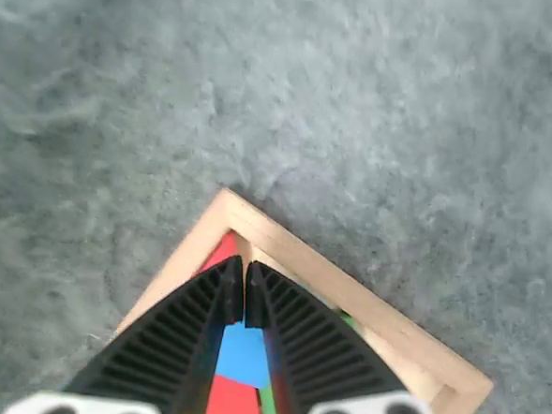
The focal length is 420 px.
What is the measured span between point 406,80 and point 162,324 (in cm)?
11.4

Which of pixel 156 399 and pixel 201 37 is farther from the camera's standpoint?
pixel 201 37

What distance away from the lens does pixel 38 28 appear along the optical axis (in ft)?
0.46

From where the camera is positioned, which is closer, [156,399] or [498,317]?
[156,399]

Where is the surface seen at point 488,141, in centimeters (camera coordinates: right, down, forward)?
(7.6, -2.3, 15.1)

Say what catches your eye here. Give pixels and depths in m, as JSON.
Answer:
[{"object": "square wooden tray", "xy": [290, 250], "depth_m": 0.144}]

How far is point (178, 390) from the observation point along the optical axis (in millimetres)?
80

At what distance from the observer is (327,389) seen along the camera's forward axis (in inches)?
3.19

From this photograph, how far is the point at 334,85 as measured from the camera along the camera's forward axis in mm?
148

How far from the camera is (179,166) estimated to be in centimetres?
14.8

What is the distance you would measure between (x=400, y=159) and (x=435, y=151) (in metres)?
0.01

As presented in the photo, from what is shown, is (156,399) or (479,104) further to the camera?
(479,104)

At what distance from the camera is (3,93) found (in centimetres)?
14.2

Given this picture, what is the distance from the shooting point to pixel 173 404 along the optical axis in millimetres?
77

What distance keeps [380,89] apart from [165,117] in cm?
7.6

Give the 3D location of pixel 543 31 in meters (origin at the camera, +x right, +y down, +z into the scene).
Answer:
(0.094, -0.062, 0.149)

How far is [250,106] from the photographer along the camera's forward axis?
0.15 metres

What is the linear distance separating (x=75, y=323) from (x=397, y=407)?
0.12 m
